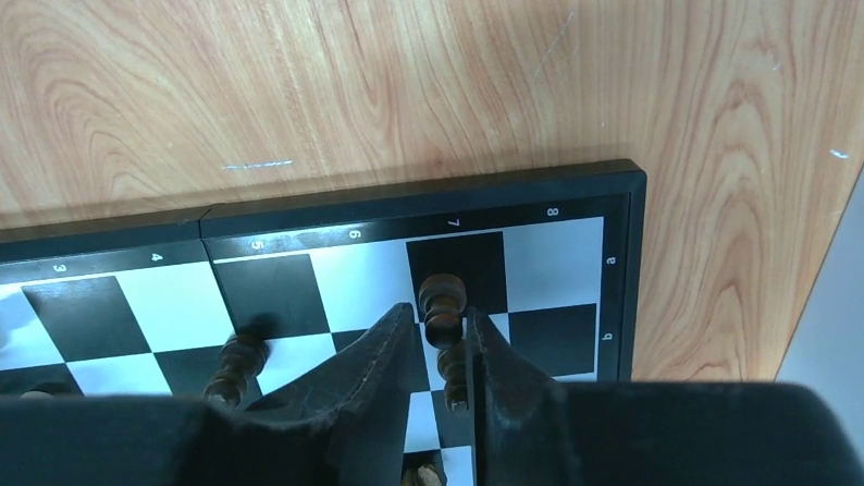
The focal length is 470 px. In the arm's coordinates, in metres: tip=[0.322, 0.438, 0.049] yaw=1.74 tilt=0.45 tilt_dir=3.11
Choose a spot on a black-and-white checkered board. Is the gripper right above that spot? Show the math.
Black-and-white checkered board: at (123, 331)
Where the gripper would land: (438, 315)
Error right in the picture ~ -0.109 m
Error up in the picture ~ -0.010 m
Picture right, in the arm's axes = (cos(yaw), sin(yaw)) = (cos(1.74), sin(1.74)) = (-0.168, 0.986)
Picture up, in the arm's axes = (-sin(yaw), cos(yaw)) = (-0.986, -0.168)
Move = error right * picture right + error up * picture up = -0.109 * (-0.168, 0.986) + (-0.010) * (-0.986, -0.168) = (0.028, -0.106) m
New position = tip + move = (0.322, 0.438) + (0.028, -0.106) = (0.350, 0.332) m
Length of the move = sqrt(0.028**2 + (-0.106)**2) = 0.110 m
Lined up (within 0.02 m)? 0.110 >= 0.02, so no
